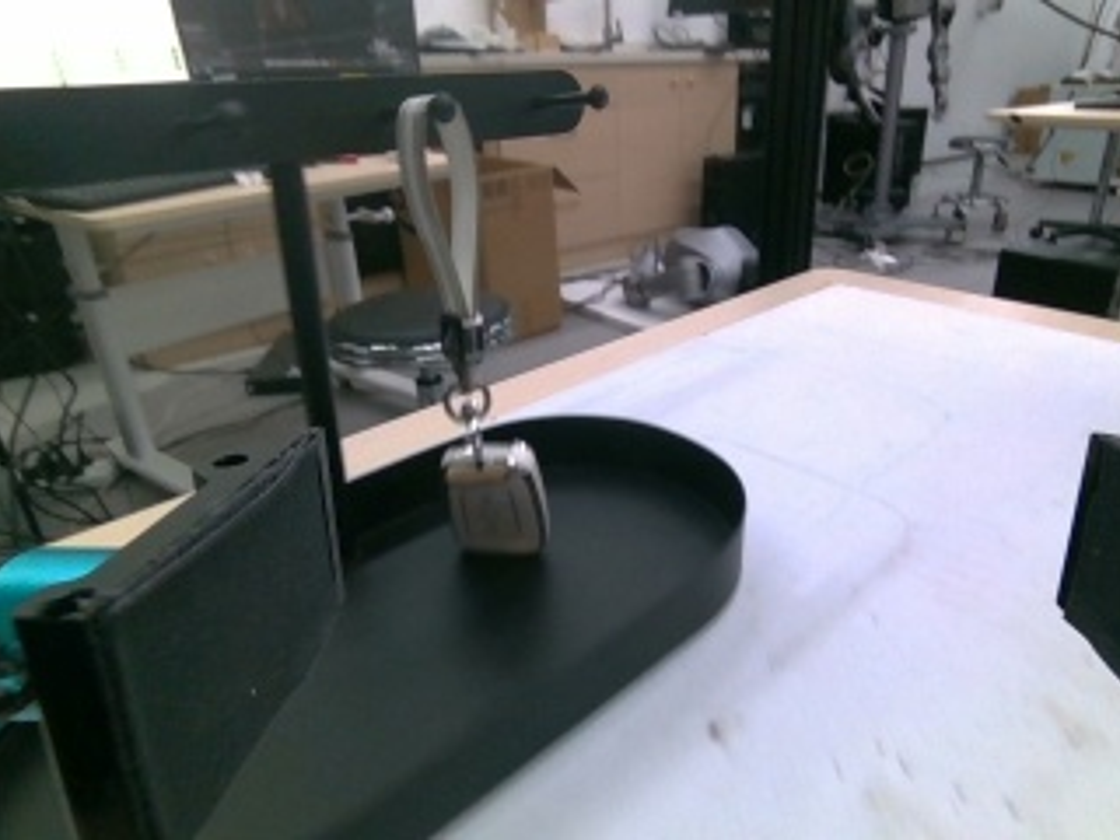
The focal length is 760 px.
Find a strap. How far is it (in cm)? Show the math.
Position in the image: (456, 257)
Edge pixels: (429, 95), (457, 318)
Size in the image = √((457 - 429)² + (318 - 95)²) = 225 px
Actual size ≈ 7.4 cm
Depth = focal length × actual size / size in the image = 760 × 7.4 / 225 = 25.0 cm
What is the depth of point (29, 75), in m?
1.293
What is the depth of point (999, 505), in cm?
36.8
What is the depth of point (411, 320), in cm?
123.7
